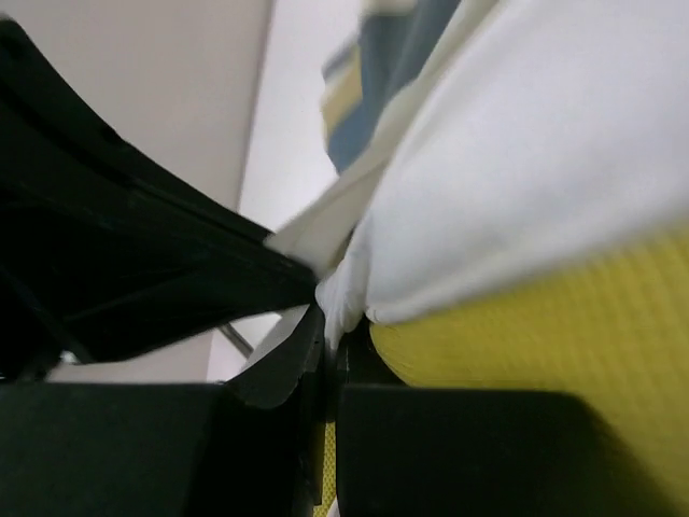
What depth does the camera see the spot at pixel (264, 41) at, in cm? roughly 74.4cm
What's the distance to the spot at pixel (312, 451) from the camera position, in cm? roughly 7.6cm
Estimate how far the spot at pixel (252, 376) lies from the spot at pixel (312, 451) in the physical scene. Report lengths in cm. roughly 1.8cm
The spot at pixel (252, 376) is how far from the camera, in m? roughly 0.082m
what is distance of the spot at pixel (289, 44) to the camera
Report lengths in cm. roughly 67.7cm
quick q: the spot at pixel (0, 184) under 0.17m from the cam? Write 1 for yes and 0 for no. 1
